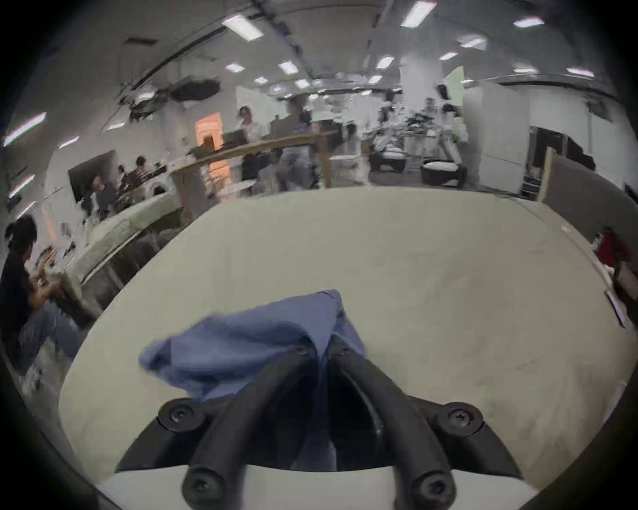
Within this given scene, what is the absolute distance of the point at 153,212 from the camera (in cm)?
115.1

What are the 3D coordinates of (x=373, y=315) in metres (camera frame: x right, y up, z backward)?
(0.083, -0.093, -0.280)

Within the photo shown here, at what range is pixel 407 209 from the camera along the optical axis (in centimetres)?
59.4

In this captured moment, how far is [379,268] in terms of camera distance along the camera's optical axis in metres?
0.37

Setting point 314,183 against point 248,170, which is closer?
point 248,170

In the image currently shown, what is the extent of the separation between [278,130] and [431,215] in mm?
1709

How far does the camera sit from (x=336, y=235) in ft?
1.62

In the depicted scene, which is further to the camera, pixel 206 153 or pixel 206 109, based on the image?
pixel 206 109

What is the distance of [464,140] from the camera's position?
223.2 centimetres

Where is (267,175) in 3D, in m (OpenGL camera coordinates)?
(-0.687, 1.067, -2.385)

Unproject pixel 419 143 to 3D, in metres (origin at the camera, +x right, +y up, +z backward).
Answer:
(1.828, 2.055, -2.850)

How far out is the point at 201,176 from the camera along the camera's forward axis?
2.07m

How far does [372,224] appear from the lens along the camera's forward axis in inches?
20.52

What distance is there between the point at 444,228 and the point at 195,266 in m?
0.70

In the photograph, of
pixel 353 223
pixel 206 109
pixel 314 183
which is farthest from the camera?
pixel 206 109

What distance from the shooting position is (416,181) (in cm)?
256.4

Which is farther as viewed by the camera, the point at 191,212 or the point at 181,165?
the point at 191,212

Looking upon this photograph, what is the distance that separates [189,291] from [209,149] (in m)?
2.04

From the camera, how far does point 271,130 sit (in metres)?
1.62

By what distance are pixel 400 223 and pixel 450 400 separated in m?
0.45

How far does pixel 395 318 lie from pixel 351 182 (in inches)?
106.72

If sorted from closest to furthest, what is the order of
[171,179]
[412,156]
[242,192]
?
[242,192]
[171,179]
[412,156]

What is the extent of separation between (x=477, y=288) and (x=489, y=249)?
17.8cm
